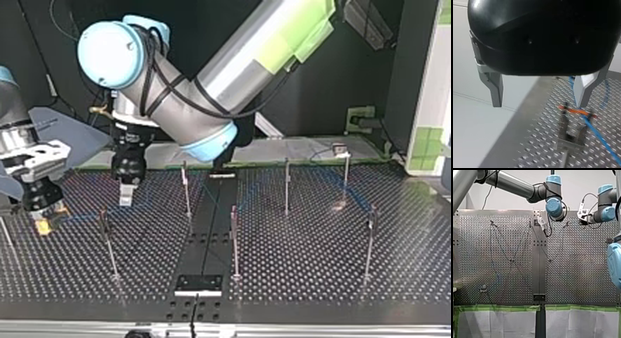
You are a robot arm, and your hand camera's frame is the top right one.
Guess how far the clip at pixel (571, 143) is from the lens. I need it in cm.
Approximately 25.0 cm

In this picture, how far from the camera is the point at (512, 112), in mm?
Approximately 1614 mm

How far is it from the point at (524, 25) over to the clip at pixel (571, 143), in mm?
Approximately 201 mm

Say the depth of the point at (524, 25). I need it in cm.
Approximately 7.6 cm

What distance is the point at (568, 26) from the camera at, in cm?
Approximately 7.8 cm

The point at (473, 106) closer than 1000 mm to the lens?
No

